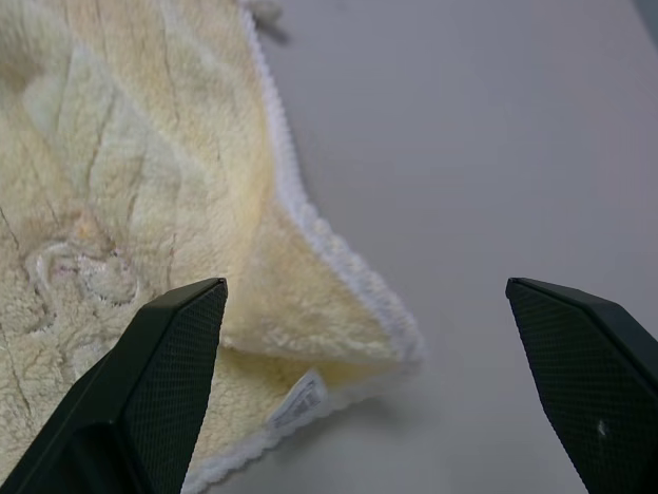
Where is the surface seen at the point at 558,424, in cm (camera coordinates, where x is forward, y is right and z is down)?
(8.1, 4.5, 3.5)

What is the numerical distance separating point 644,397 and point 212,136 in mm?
170

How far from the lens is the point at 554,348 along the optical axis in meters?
0.084

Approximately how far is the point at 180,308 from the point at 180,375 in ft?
0.039

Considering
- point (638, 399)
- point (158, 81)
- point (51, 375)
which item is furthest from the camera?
point (158, 81)

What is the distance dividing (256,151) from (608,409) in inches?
6.30

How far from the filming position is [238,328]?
0.135 m

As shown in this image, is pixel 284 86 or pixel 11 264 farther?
pixel 284 86

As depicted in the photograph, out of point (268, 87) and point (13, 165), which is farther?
point (268, 87)

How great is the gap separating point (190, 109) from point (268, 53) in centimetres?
6.1

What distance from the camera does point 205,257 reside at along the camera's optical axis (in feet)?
0.510

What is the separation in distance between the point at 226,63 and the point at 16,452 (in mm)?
176

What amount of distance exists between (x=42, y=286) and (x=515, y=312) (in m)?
0.145

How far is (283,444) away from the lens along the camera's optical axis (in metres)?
0.149

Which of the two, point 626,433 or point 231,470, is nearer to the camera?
point 626,433

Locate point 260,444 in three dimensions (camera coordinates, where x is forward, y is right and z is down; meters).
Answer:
(0.147, -0.024, 0.071)

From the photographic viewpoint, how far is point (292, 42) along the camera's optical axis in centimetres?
22.7

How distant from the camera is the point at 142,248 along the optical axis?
15.0cm

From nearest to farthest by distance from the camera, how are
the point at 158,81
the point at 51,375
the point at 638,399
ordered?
the point at 638,399 < the point at 51,375 < the point at 158,81

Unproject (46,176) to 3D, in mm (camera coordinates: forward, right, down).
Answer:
(146, -101, -25)

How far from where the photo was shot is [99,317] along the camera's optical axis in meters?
0.139

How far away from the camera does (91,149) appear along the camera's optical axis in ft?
0.504

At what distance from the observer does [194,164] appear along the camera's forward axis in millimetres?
171
